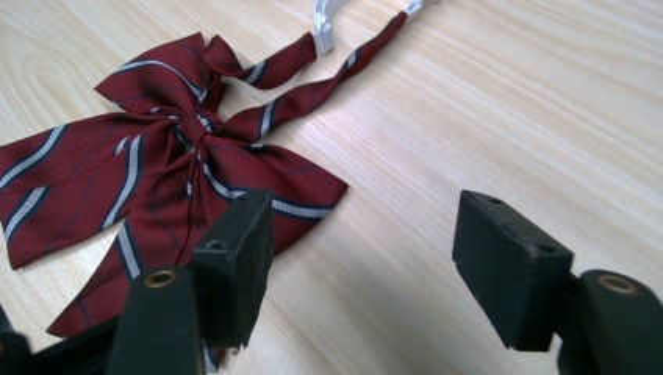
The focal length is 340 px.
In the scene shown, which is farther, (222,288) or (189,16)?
(189,16)

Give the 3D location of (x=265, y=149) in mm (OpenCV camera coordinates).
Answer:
(-28, -16, 146)

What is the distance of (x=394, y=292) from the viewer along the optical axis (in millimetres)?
126

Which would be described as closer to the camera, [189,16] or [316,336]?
[316,336]

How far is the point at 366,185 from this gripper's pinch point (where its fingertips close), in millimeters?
32

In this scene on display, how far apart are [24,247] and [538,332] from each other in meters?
0.187

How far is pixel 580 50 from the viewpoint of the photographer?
0.522 feet

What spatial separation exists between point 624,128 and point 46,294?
0.823 feet

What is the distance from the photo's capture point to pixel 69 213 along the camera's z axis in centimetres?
14.7

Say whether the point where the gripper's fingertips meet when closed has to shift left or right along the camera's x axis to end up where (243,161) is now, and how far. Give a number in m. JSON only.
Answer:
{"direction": "left", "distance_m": 0.043}

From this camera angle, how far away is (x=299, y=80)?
0.168 metres

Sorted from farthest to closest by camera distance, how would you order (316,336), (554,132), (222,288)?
(554,132) → (316,336) → (222,288)

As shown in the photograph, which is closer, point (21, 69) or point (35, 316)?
point (35, 316)

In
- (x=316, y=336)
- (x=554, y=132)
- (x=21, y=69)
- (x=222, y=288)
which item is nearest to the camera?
(x=222, y=288)

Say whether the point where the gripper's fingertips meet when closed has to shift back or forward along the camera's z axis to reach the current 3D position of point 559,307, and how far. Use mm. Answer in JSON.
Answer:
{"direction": "back", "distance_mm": 45}

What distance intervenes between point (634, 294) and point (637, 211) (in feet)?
0.313

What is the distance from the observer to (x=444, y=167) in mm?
143

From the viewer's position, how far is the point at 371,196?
0.464ft

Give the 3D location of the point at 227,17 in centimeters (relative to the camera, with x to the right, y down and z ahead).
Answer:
(-5.8, -9.5, 19.0)

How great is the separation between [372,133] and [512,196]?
0.206ft

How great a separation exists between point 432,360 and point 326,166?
0.084 m

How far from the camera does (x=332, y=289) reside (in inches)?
5.07

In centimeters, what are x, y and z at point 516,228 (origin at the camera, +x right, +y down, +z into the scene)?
(4.0, 0.9, 7.3)

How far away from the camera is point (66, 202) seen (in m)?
0.149

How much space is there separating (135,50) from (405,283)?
0.186 meters

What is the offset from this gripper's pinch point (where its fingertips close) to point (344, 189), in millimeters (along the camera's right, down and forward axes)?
(-3, -5, 27)

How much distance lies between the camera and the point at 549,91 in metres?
0.152
